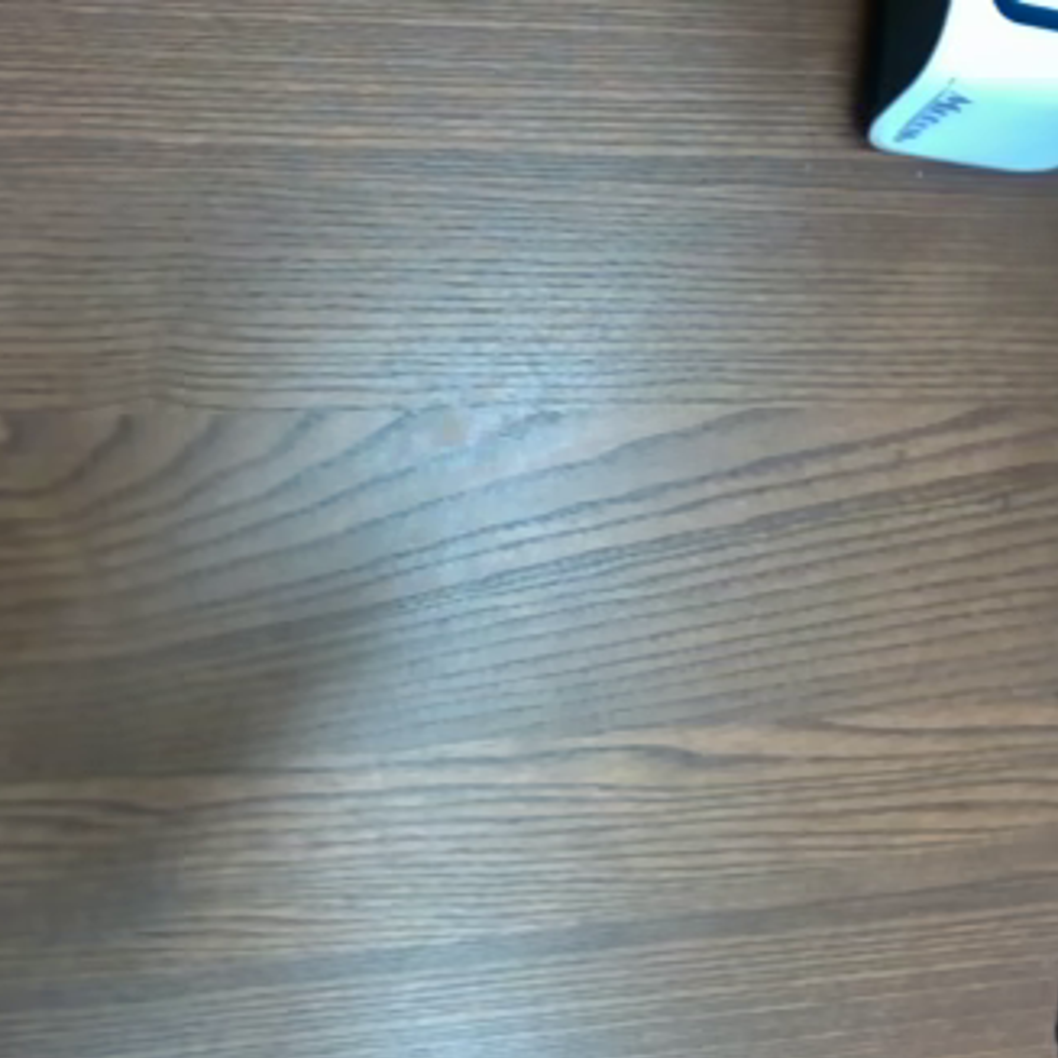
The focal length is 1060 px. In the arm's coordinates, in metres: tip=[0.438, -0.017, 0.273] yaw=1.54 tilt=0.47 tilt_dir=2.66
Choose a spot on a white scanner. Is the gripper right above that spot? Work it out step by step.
White scanner: pixel (1017, 82)
Spot straight below the gripper: (324, 649)
Offset right in the picture: about 0.222 m
Offset up in the picture: about 0.193 m
Picture right, in the arm's axes = (cos(yaw), sin(yaw)) = (cos(1.54), sin(1.54)) = (0.031, 1.000)
Picture up, in the arm's axes = (-sin(yaw), cos(yaw)) = (-1.000, 0.031)
Move = offset right * picture right + offset up * picture up = 0.222 * (0.031, 1.000) + 0.193 * (-1.000, 0.031) = (-0.186, 0.228) m
New position = tip + move = (0.438, -0.017) + (-0.186, 0.228) = (0.252, 0.211) m
Distance to move = sqrt((-0.186)^2 + 0.228^2) = 0.294 m
Lined up (within 0.02 m)? 0.294 >= 0.02, so no
